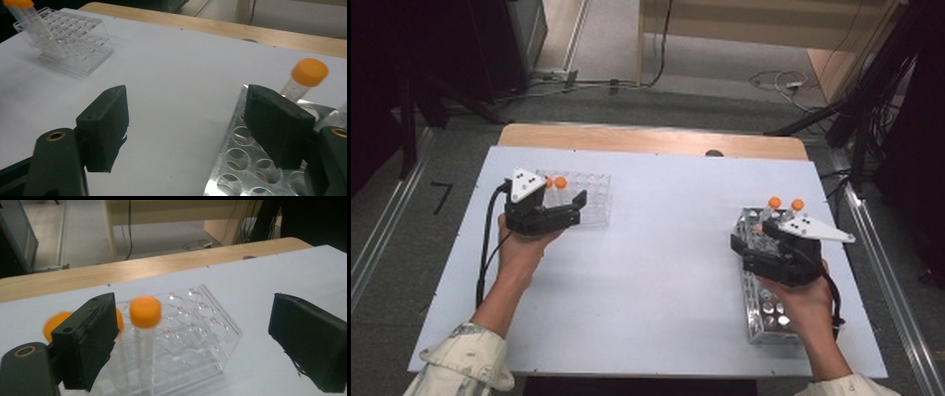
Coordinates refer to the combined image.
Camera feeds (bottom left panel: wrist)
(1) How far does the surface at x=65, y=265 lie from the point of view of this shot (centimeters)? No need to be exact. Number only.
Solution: 156
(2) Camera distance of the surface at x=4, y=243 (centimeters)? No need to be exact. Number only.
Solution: 103
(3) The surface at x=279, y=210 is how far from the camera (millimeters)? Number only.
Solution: 1339
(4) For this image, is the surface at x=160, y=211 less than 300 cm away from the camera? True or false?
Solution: True.
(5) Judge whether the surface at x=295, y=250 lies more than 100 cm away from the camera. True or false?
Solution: False.
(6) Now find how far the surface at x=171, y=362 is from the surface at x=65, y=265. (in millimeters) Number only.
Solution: 1688
